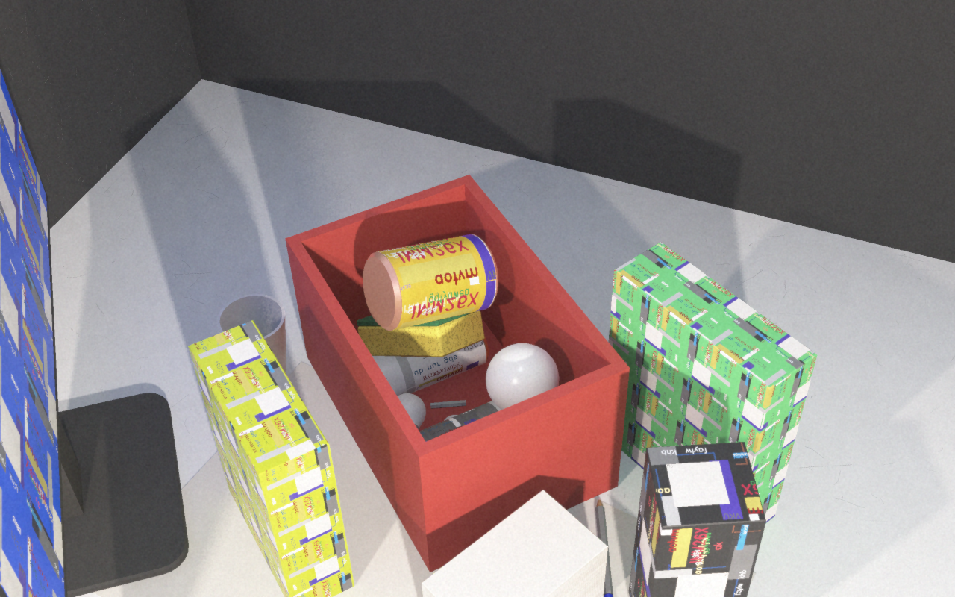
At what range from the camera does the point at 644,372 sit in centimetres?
106.6

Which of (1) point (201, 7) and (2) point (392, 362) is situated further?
(1) point (201, 7)

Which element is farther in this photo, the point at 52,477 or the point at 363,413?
the point at 363,413

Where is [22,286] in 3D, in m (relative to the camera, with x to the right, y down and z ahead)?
(-0.386, -0.010, 1.008)

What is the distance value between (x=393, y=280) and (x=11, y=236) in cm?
32.8

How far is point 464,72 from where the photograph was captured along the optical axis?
144.7cm

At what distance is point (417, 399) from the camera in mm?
1174

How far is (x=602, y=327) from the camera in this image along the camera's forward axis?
128.9 cm

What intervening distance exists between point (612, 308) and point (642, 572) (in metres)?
0.23

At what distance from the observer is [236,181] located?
1.48m

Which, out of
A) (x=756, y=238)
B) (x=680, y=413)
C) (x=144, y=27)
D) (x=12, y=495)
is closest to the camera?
(x=12, y=495)

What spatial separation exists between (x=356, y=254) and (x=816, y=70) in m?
0.52

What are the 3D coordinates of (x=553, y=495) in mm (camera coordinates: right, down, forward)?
(70, 181, 1093)

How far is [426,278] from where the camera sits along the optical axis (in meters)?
1.08

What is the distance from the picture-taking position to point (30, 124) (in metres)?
1.34

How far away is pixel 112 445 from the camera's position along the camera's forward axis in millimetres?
1176

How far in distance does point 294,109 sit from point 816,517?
86.6 centimetres
